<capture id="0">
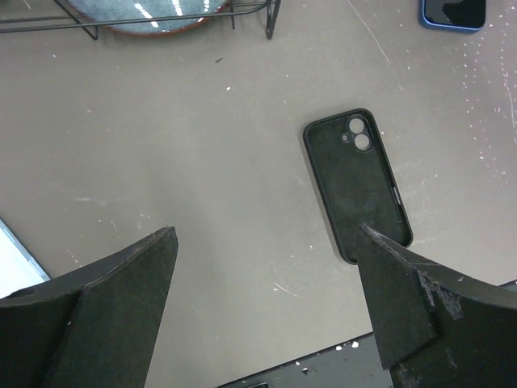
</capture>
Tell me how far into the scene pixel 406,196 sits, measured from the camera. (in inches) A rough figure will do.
13 inches.

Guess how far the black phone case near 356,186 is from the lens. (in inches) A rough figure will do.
13 inches.

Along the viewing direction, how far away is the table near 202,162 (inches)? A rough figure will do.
13 inches.

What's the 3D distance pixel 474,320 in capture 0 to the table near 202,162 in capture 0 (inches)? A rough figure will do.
11 inches.

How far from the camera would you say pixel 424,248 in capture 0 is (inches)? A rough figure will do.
13 inches.

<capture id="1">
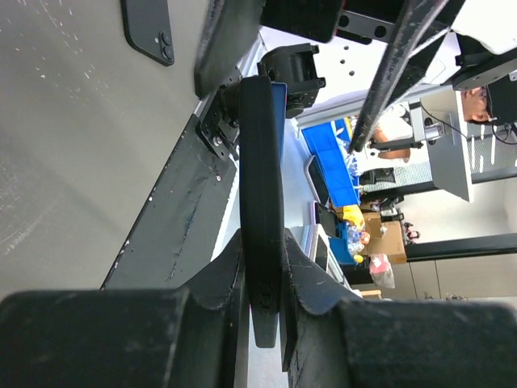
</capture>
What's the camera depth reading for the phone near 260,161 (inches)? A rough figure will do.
3 inches.

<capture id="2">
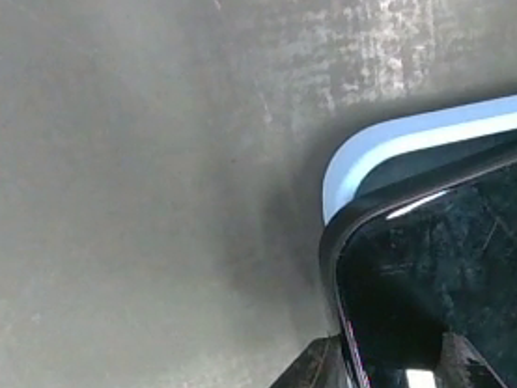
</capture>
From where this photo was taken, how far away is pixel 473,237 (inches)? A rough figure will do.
5 inches.

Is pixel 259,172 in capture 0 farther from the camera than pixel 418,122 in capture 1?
No.

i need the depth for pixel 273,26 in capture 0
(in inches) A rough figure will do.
13 inches.

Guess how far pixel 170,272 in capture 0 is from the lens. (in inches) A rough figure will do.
6 inches.

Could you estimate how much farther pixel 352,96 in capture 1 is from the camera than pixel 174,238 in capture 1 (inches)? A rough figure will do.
17 inches.

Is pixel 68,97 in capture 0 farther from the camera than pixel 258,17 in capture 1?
Yes.

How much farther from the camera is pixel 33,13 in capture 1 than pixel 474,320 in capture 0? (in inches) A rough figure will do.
7 inches.

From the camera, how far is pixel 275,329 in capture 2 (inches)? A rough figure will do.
6 inches.

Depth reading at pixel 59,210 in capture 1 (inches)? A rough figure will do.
9 inches.

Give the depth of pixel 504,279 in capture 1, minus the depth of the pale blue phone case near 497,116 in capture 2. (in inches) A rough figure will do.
140 inches.

